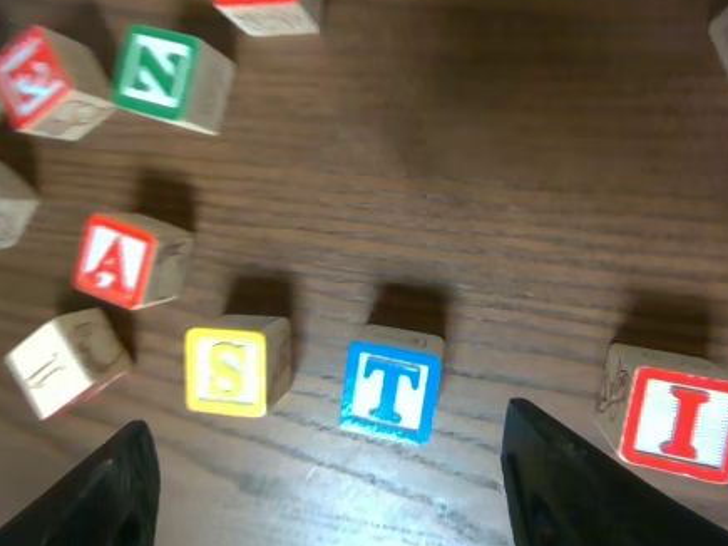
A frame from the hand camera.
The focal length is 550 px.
the green-faced cube @ (x=173, y=72) physical width ... 0.041m
depth reading for the yellow-faced cube @ (x=240, y=377) ... 0.188m
the yellow-faced cube @ (x=240, y=377) / the green-faced cube @ (x=173, y=72) distance ... 0.108m
